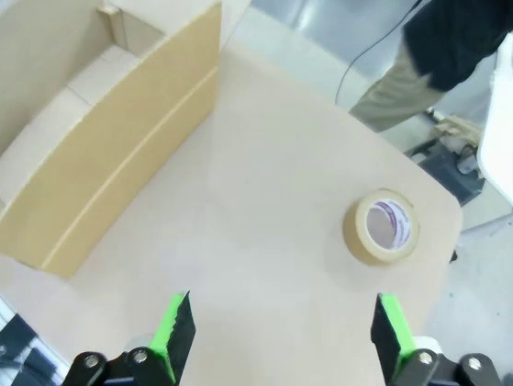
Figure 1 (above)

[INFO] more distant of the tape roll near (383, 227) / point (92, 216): the tape roll near (383, 227)
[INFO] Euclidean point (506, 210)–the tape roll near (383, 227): 1735mm
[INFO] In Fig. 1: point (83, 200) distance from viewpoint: 333mm
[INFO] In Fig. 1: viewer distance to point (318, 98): 575mm
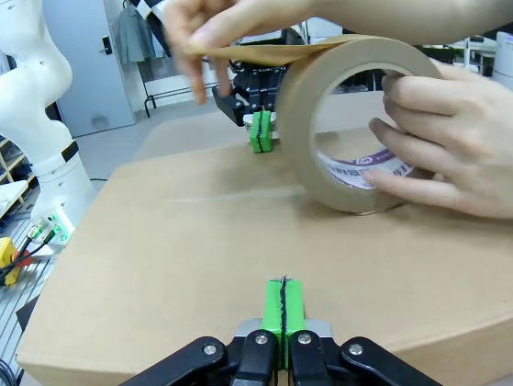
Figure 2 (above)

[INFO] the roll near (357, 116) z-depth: 633mm
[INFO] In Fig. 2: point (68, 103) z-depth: 3630mm
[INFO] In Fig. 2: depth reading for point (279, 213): 231mm
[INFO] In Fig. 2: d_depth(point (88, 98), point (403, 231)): 3420mm
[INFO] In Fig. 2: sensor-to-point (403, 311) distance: 147mm
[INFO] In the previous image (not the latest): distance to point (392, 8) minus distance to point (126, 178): 1347mm
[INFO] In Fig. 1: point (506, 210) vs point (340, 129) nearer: point (340, 129)
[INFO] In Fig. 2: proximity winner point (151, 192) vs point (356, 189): point (356, 189)
